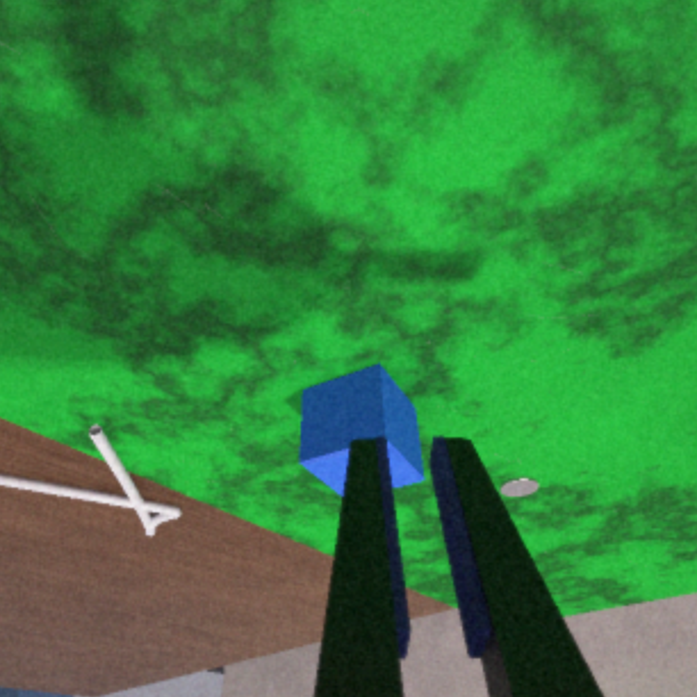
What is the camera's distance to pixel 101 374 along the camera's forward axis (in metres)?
0.205

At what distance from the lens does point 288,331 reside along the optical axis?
188mm

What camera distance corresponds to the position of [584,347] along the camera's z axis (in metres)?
0.198

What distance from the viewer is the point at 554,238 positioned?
15.9cm

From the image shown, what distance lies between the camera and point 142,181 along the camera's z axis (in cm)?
14.1
